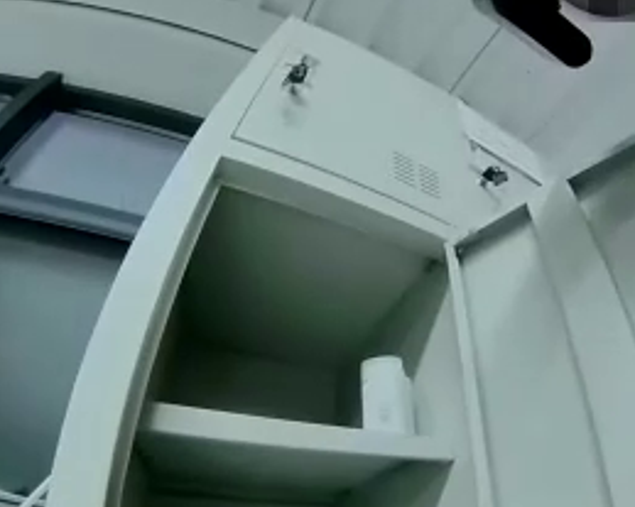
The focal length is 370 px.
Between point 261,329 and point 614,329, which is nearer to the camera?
point 614,329

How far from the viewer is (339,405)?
0.624 m

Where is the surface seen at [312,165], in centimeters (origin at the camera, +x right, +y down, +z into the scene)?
(-0.6, -8.8, 39.2)

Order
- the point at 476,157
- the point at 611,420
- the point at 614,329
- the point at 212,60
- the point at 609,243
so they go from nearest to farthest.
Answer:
the point at 611,420, the point at 614,329, the point at 609,243, the point at 476,157, the point at 212,60

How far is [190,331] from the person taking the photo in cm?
61.3

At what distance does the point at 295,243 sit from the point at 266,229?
36 mm

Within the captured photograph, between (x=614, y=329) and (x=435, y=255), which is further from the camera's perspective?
(x=435, y=255)

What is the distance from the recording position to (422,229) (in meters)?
0.392

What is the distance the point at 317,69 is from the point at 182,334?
0.451m

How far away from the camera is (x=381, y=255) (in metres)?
0.425

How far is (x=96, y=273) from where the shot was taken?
3.514 ft

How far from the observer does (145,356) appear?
0.227 metres

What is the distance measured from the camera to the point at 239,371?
63.8cm

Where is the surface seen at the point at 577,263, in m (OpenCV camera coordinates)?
(0.204, -0.004, 0.254)

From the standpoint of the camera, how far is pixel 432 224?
405mm

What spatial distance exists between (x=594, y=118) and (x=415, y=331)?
1636mm

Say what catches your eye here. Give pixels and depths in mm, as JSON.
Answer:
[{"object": "white cylindrical container", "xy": [386, 393], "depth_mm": 320}, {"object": "shelf", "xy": [292, 449], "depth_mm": 253}]

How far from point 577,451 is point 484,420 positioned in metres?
0.088
